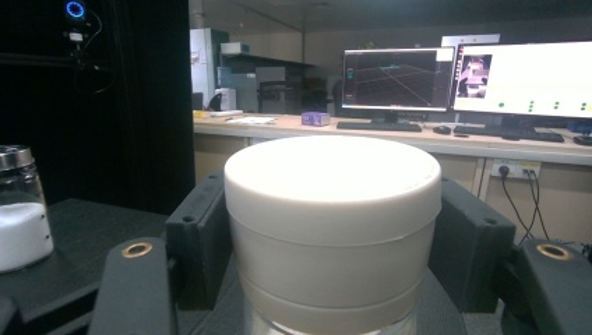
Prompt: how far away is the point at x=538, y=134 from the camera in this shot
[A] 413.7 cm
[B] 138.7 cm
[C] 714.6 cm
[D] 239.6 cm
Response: [B]

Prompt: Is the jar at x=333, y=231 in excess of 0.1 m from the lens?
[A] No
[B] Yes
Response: [A]

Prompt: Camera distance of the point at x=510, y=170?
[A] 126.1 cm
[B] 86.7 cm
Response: [A]

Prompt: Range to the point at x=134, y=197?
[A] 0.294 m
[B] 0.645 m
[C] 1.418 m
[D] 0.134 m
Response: [C]

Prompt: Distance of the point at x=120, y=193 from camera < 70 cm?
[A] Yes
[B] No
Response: [B]

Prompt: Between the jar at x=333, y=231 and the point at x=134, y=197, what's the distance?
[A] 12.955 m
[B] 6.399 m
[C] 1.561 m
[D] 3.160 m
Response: [C]

